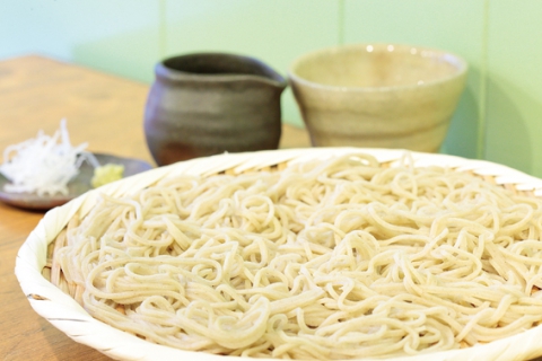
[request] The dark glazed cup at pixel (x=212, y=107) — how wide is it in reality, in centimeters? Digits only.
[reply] 7.3
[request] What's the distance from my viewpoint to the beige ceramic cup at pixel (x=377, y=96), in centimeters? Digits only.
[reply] 55.2
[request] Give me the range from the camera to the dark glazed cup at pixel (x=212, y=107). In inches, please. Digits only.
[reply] 22.6
